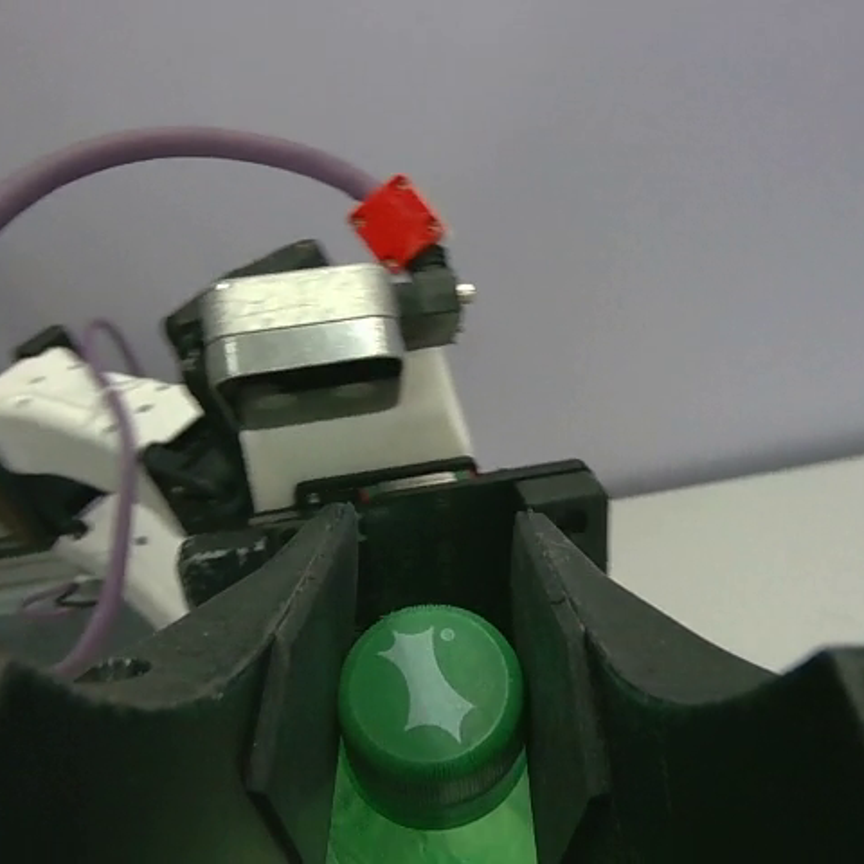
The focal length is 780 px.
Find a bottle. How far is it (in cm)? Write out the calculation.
Position in the image: (431, 791)
Opposite edges: (342, 735), (521, 735)
Apparent size = 521 - 342 = 179 px
Physical size ≈ 2.6 cm
Depth = focal length · physical size / apparent size = 780 · 2.6 / 179 = 11.3 cm
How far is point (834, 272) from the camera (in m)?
0.709
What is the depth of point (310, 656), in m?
0.099
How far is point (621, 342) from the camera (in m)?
0.737
